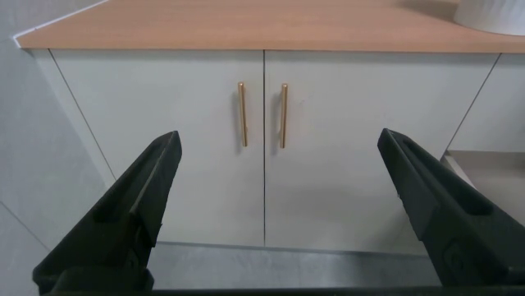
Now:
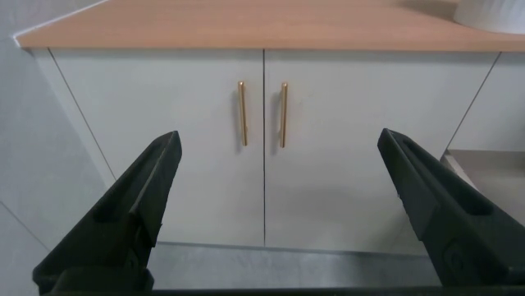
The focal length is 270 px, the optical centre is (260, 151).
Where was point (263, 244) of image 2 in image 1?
[263, 244]
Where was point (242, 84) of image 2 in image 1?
[242, 85]
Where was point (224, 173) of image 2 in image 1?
[224, 174]
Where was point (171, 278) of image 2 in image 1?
[171, 278]
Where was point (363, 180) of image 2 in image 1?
[363, 180]
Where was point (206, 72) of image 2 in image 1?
[206, 73]
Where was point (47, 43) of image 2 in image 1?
[48, 44]
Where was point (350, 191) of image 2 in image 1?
[350, 192]
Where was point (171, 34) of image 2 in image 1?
[171, 35]
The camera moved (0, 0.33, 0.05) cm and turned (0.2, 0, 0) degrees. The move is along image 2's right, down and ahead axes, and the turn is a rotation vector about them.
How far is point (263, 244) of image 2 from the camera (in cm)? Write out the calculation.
Same point in image 1: (263, 244)
Lens distortion: small
With the camera's turn undone = (263, 244) rotated by (-0.2, 0, 0) degrees = (263, 245)
Disparity in y = 245 - 244 = 1 px, too small to triangulate
Depth by eye: about 90.5 cm
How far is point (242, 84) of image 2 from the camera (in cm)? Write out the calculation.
Same point in image 1: (242, 85)
Lens distortion: small
With the camera's turn undone = (242, 85) rotated by (-0.2, 0, 0) degrees = (242, 86)
Disparity in y = 86 - 84 = 2 px, too small to triangulate
Depth by eye: about 48.9 cm
